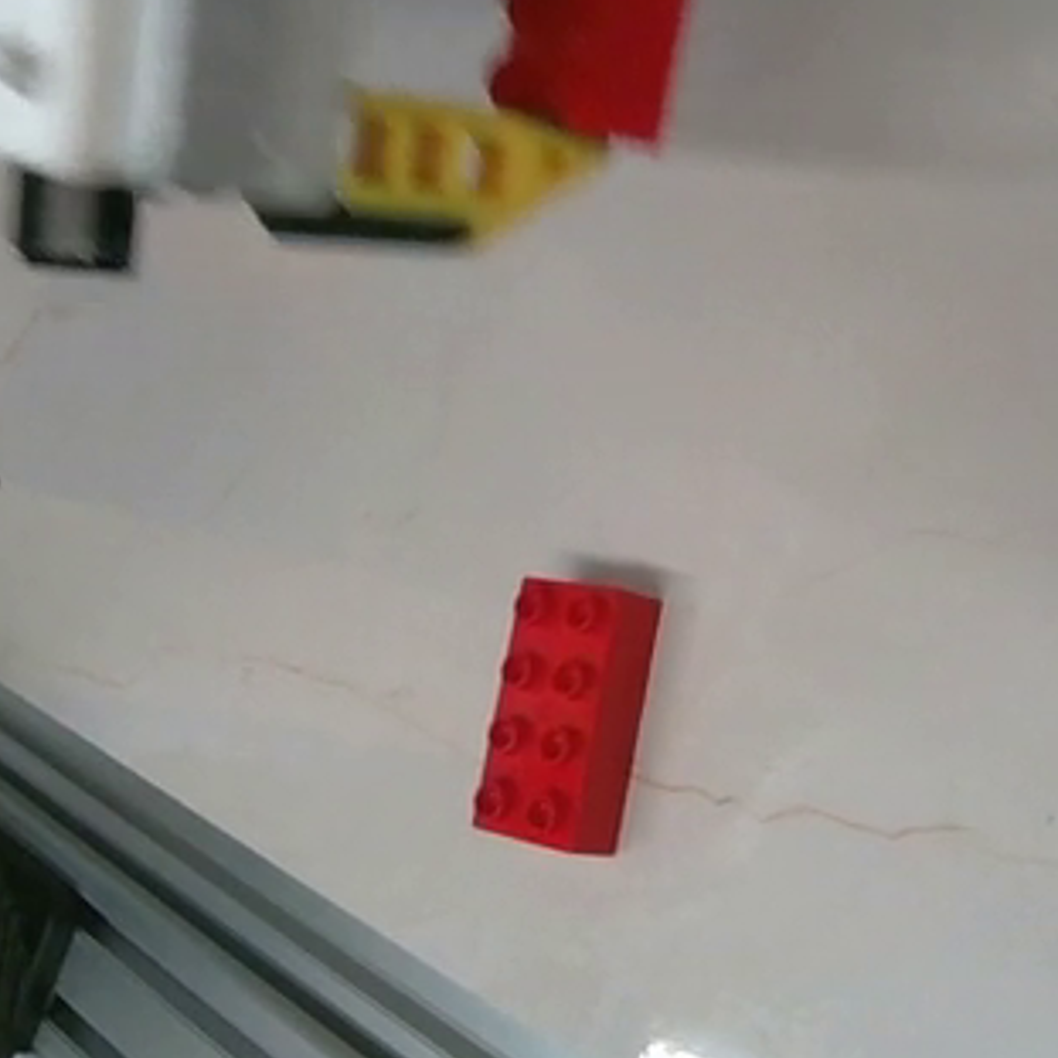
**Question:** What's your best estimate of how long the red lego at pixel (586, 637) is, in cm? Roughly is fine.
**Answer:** 6cm

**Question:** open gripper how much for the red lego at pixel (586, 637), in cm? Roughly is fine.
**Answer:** 4cm

